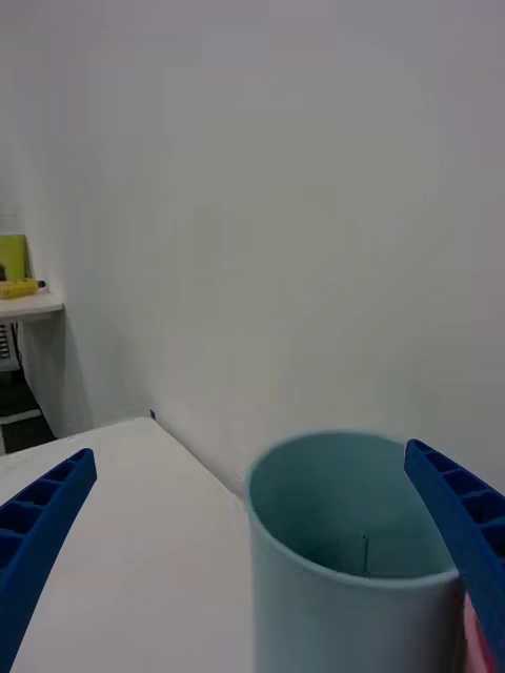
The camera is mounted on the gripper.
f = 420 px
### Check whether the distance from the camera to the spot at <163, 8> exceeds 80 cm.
no

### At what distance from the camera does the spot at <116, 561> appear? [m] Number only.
0.51

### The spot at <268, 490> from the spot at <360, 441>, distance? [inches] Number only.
4

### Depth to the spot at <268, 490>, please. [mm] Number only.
343

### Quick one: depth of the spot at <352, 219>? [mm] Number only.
382

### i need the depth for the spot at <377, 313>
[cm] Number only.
38

